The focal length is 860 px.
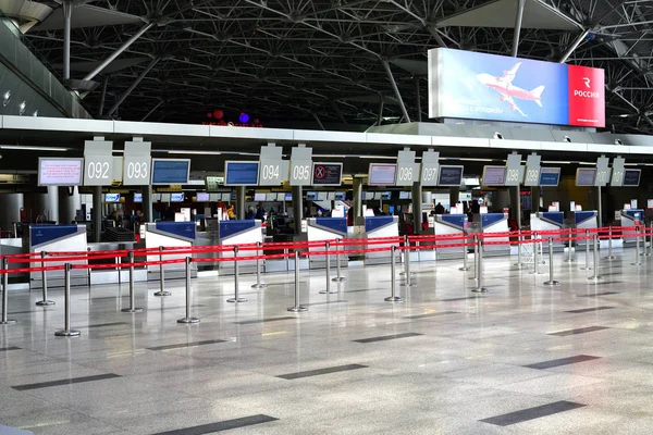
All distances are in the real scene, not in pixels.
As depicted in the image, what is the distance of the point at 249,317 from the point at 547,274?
9919 mm

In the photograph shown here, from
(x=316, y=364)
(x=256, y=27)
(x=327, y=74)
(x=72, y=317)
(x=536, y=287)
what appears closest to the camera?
(x=316, y=364)

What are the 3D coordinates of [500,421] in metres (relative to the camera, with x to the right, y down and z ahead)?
(1.29, 1.52, 6.37)

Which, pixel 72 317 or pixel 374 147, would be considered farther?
pixel 374 147

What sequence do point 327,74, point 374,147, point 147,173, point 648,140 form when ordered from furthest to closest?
point 327,74, point 648,140, point 374,147, point 147,173

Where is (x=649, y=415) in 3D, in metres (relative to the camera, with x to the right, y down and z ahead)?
(2.41, 1.48, 6.39)

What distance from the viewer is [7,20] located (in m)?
22.7

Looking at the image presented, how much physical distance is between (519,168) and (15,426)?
86.0 ft

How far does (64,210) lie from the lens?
3862 cm

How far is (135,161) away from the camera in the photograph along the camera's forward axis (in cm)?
2191

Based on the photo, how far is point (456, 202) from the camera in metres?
33.0

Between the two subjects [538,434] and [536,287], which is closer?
[538,434]

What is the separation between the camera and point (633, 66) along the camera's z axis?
5962 cm

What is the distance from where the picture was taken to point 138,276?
21.8m

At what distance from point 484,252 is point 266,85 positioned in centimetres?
4351

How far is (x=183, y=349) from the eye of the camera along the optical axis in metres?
10.3

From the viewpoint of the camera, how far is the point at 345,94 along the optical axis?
250 feet

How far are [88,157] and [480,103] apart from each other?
14850mm

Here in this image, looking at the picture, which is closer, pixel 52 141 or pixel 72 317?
pixel 72 317

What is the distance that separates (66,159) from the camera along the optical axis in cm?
2092

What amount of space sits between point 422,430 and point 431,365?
2677 mm

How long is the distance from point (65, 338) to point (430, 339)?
15.9ft

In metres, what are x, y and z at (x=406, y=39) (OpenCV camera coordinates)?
(4.80, -10.67, 51.34)
